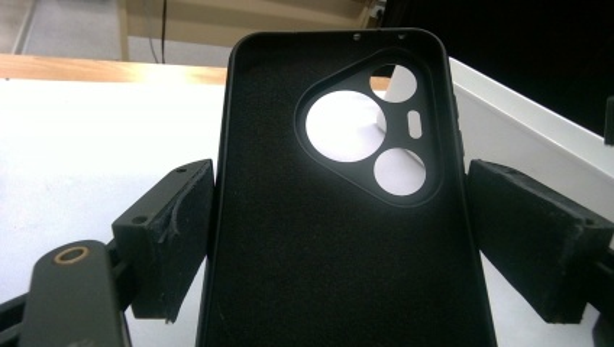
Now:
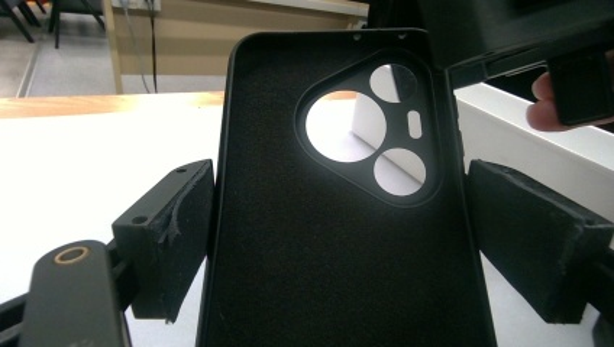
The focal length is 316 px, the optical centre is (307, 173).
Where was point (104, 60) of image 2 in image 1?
[108, 16]
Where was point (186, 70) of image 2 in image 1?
[195, 37]
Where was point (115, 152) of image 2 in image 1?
[151, 126]
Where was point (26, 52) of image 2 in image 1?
[25, 0]
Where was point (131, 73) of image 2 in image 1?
[138, 34]
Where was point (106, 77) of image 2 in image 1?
[109, 35]
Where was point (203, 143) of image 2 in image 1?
hidden
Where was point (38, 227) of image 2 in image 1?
[87, 198]
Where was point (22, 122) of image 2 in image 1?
[56, 85]
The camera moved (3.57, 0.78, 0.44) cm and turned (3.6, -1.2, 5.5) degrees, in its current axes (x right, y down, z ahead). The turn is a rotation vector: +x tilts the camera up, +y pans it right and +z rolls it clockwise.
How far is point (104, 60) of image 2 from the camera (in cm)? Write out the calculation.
In image 1: (108, 16)
Lens distortion: small
Without the rotation = (108, 16) rotated by (-3.6, 1.2, -5.5) degrees = (110, 60)
Disparity in x = 110 - 104 = 6 px, too small to triangulate
Depth by eye ~ 236.6 cm
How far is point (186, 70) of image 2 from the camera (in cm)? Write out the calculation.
In image 1: (195, 37)
Lens distortion: small
Without the rotation = (195, 37) rotated by (-3.6, 1.2, -5.5) degrees = (194, 71)
Disparity in x = 194 - 186 = 8 px, too small to triangulate
Depth by eye ~ 144.0 cm
